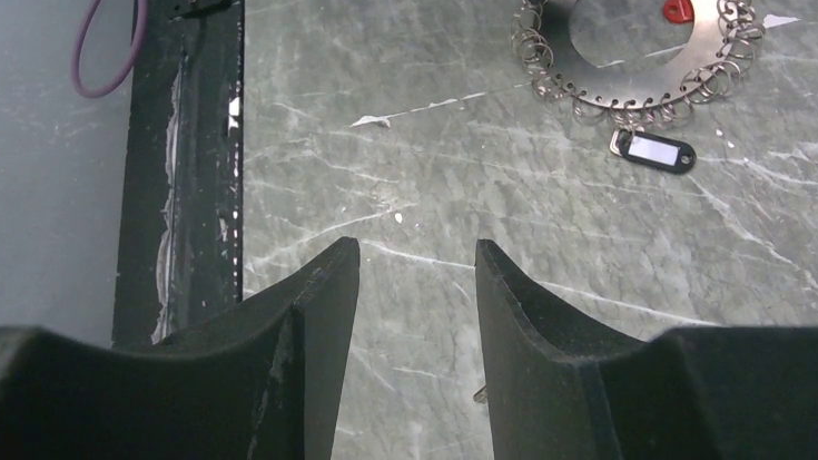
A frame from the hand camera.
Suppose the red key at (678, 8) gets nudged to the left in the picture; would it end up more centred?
yes
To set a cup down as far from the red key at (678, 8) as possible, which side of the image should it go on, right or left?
left
